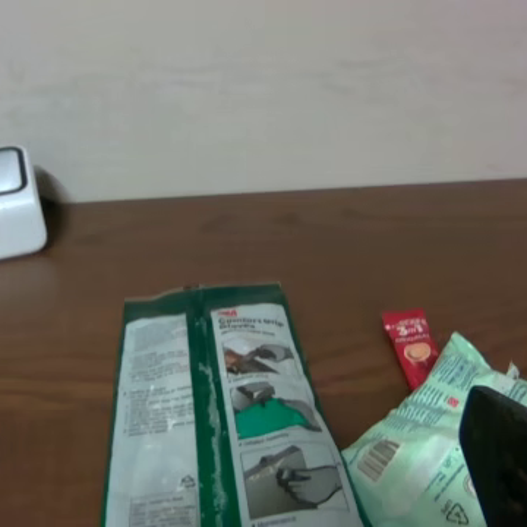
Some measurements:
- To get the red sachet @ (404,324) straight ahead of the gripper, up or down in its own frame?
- Down
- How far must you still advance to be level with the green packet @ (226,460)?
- Roughly 11.8 centimeters
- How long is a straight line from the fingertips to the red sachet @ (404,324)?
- Roughly 30.3 centimeters
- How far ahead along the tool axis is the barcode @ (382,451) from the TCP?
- Roughly 12.3 centimeters
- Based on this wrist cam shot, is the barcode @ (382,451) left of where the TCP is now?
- Nope
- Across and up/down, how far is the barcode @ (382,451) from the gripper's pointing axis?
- 9.2 centimeters right; 13.2 centimeters down
